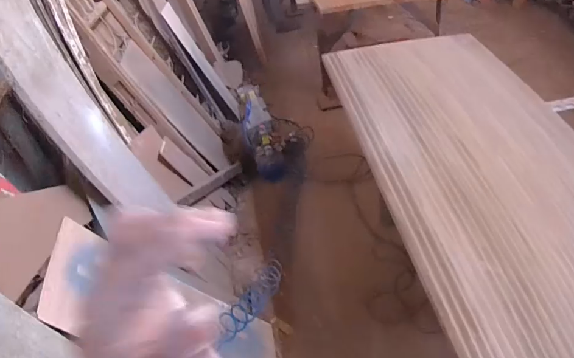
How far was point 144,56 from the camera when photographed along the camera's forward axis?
187.9 cm

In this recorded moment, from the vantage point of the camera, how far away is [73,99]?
99.5cm

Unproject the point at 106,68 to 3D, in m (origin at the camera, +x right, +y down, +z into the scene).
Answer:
(-0.841, -0.497, 1.501)

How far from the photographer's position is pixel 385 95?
49.87 inches

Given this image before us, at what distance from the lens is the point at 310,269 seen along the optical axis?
5.455ft

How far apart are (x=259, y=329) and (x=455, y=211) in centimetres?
96.8

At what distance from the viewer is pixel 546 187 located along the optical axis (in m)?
0.861

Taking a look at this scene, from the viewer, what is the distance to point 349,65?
4.837 feet

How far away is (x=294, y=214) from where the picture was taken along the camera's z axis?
193.1 cm

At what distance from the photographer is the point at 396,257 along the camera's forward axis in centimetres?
163.9

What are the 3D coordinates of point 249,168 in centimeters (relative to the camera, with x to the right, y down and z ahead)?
(-22.7, -6.1, 222.5)

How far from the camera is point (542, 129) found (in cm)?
102.1

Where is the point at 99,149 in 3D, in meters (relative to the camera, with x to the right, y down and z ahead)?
(-0.581, -0.100, 1.041)
